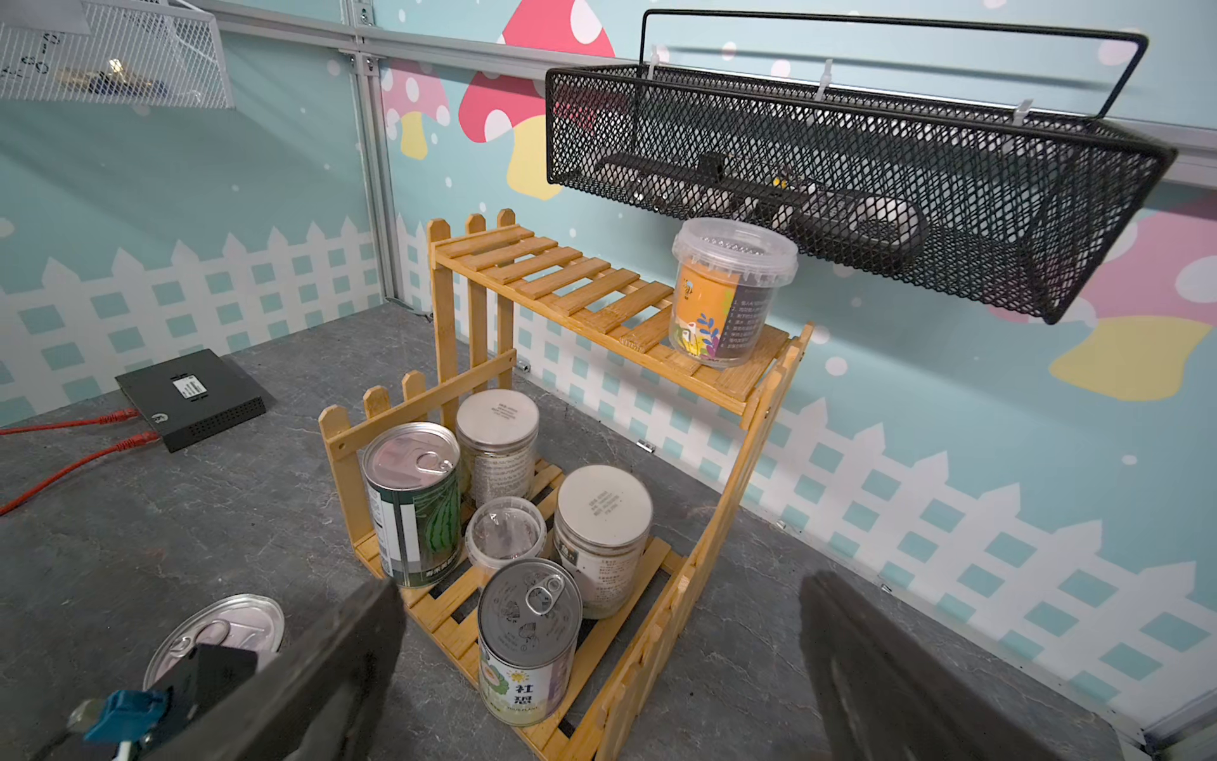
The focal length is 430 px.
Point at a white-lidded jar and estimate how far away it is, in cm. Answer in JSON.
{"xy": [602, 516], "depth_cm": 36.0}
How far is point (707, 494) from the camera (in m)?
0.562
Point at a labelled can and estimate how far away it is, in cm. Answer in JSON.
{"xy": [412, 458], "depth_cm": 35.7}
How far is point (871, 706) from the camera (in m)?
0.075
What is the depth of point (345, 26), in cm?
65.1
